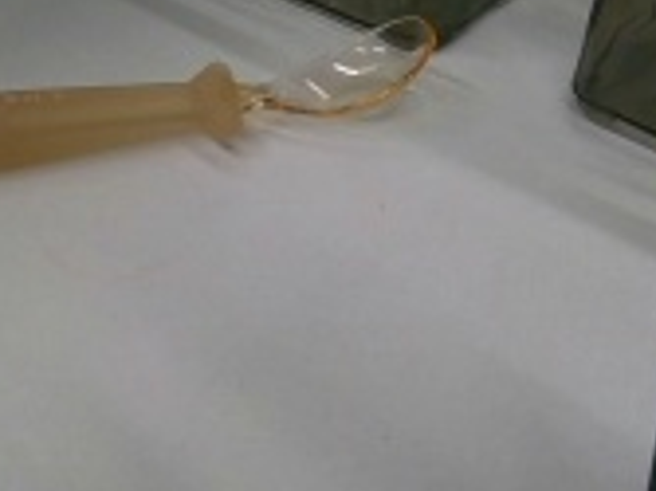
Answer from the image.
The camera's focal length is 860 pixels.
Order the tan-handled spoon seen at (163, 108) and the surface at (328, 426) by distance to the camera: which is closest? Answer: the surface at (328, 426)
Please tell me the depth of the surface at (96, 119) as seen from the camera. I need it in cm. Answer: 20.7 centimeters
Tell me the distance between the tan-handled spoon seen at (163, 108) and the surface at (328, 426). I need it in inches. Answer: 3.7 inches
